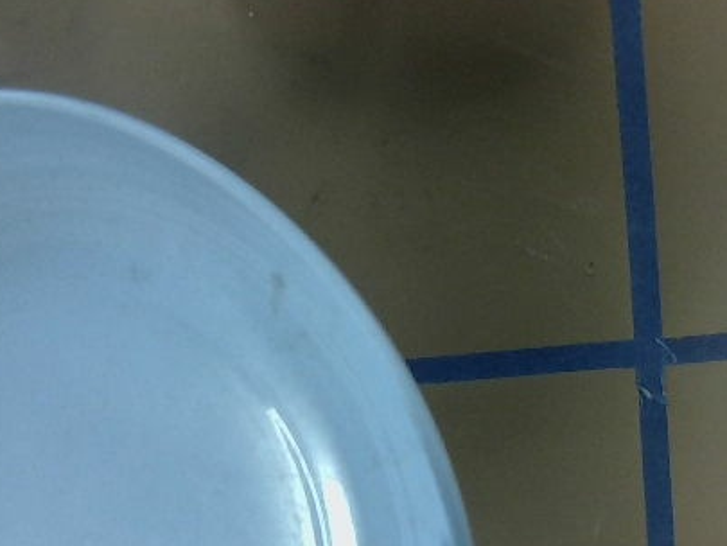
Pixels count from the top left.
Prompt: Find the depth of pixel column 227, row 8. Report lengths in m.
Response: roughly 0.302 meters

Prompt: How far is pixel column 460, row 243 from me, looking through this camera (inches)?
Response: roughly 11.7 inches

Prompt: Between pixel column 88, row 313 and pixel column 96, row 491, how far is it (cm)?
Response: roughly 4.2 centimeters

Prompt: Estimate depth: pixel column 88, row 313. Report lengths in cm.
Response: roughly 19.3 centimeters

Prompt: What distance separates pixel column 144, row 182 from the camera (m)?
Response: roughly 0.188 meters

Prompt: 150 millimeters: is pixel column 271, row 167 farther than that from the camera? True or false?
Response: true

